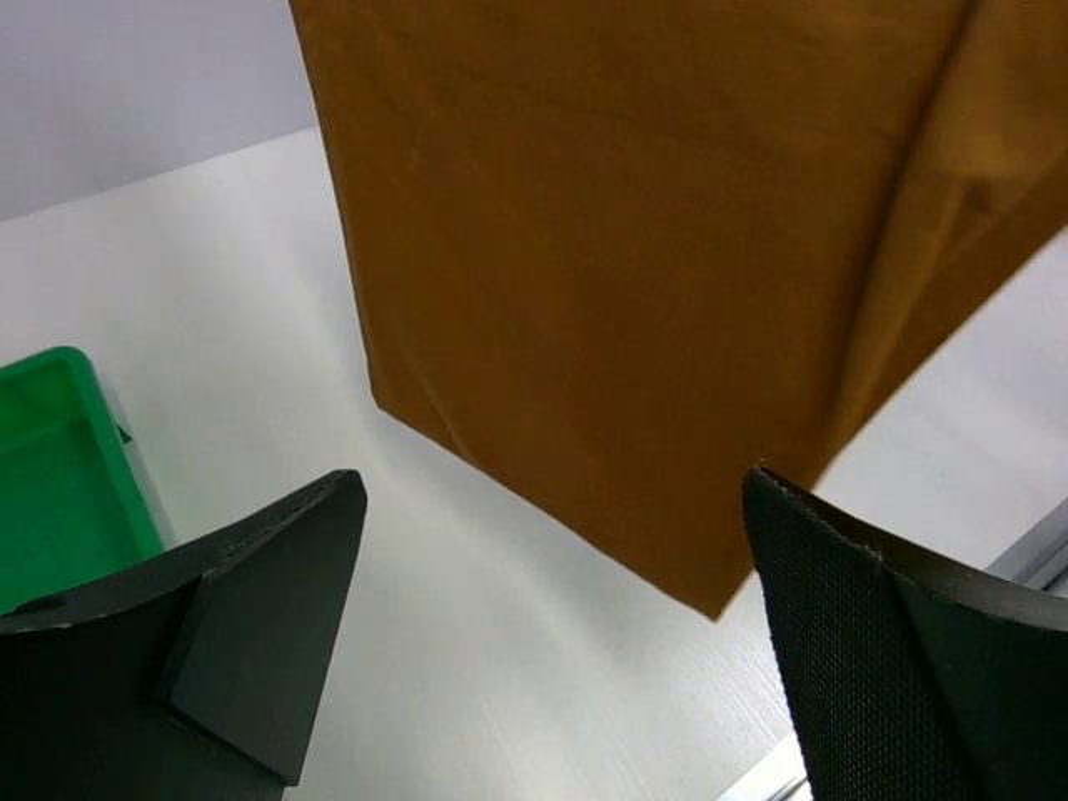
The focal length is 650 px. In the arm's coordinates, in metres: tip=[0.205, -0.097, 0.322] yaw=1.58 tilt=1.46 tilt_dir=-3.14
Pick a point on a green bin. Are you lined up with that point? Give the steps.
Green bin: pixel (75, 524)
Where the gripper would land, going straight down: (517, 706)
Error right in the picture ≈ -0.307 m
Error up in the picture ≈ 0.105 m
Picture right, in the arm's axes = (cos(yaw), sin(yaw)) = (cos(1.58), sin(1.58)) = (-0.009, 1.000)
Picture up, in the arm's axes = (-sin(yaw), cos(yaw)) = (-1.000, -0.009)
Move = error right * picture right + error up * picture up = -0.307 * (-0.009, 1.000) + 0.105 * (-1.000, -0.009) = (-0.102, -0.308) m
Goal = tip + move = (0.205, -0.097) + (-0.102, -0.308) = (0.103, -0.405) m
Distance to move = sqrt((-0.102)^2 + (-0.308)^2) = 0.324 m
Lined up (within 0.02 m)? 0.324 >= 0.02, so no
